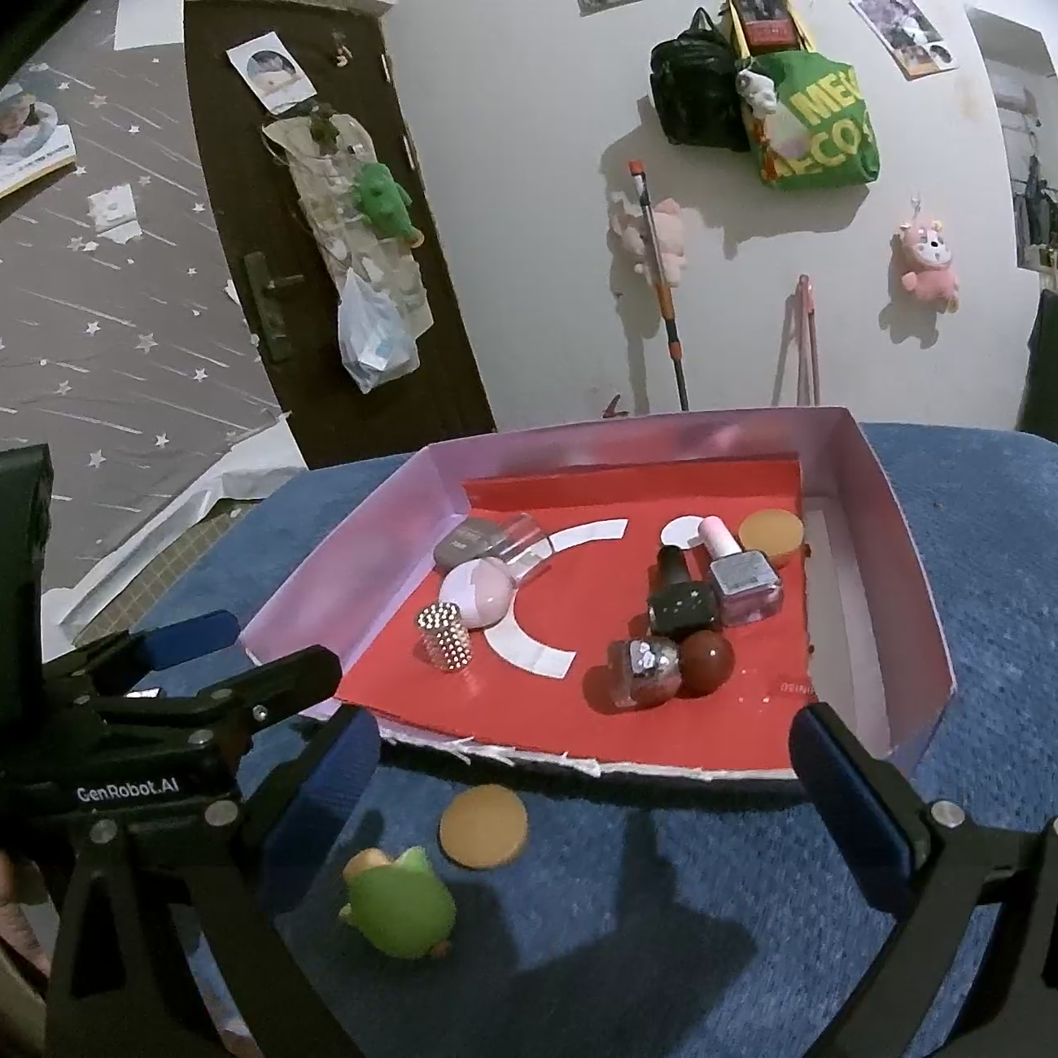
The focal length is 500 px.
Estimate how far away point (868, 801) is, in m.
0.071
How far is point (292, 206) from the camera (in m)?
0.776
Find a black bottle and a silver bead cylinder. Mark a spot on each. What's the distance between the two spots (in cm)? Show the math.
Black bottle: at (683, 604), depth ≈ 23.8 cm
Silver bead cylinder: at (448, 644), depth ≈ 25.8 cm
Gap across the image ≈ 12.3 cm
Depth gap = 25.8 - 23.8 = 2.0 cm
Straight-line distance = √(gap across the image² + depth gap²) = √(12.3² + 2.0²) = 12.5 cm
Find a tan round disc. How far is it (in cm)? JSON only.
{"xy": [483, 824], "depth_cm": 17.6}
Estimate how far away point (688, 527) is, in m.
0.320
